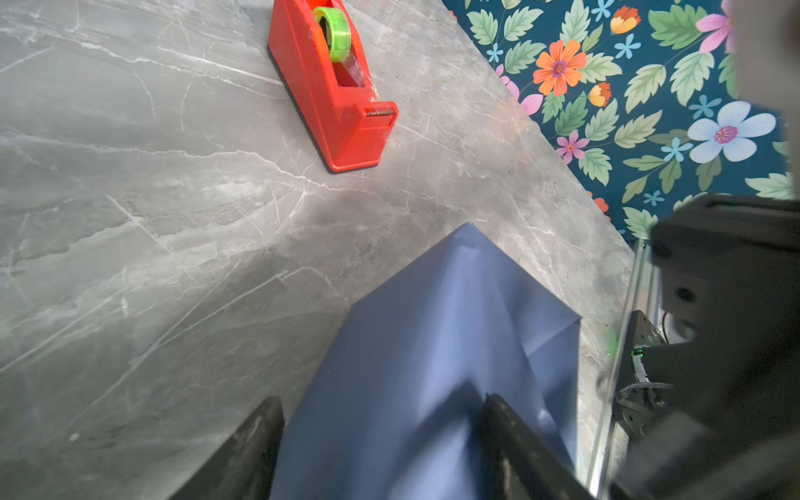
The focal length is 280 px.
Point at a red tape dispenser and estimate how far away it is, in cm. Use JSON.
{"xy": [315, 42], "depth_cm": 23.4}
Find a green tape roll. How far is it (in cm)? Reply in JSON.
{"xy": [331, 18], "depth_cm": 23.8}
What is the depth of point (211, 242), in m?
0.199
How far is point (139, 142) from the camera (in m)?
0.202
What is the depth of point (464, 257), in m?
0.117
